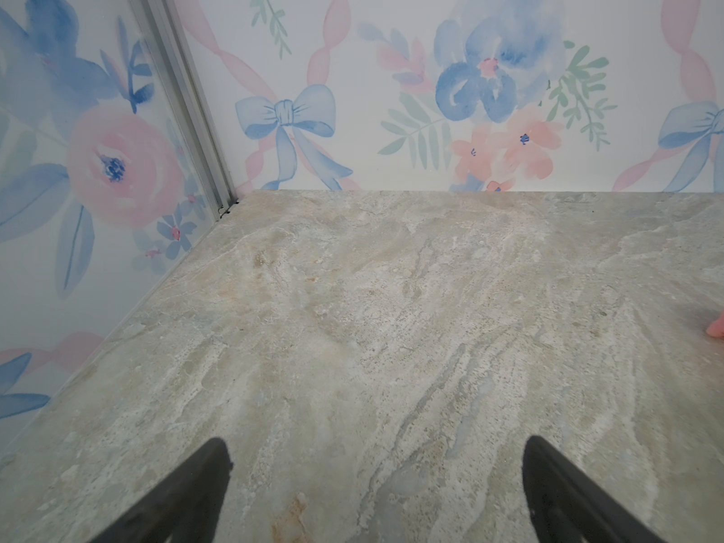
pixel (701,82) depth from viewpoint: 348 mm
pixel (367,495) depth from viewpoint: 167 mm
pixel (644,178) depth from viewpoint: 413 mm
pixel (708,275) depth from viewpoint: 267 mm
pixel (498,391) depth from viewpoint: 204 mm
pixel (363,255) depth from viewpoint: 337 mm
